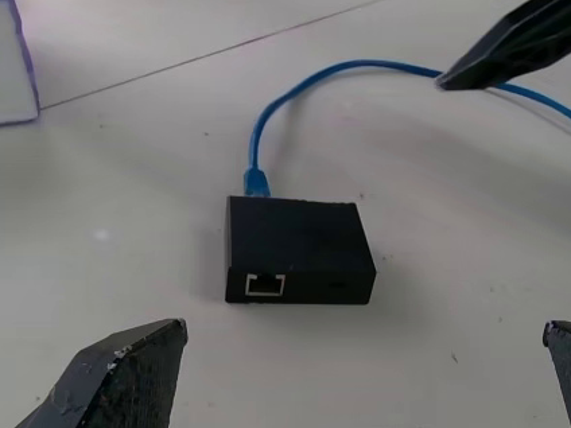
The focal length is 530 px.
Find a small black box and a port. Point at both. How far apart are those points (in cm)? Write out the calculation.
Small black box: pixel (295, 252), depth ≈ 18.5 cm
Port: pixel (259, 286), depth ≈ 18.2 cm
Difference in the image plane ≈ 1.7 cm
Depth difference = 18.5 − 18.2 = 0.3 cm
Distance = √(difference in the image plane² + depth difference²) = √(1.7² + 0.3²) = 1.7 cm
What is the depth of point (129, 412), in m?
0.074
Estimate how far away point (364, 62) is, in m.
0.329
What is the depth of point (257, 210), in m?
0.197
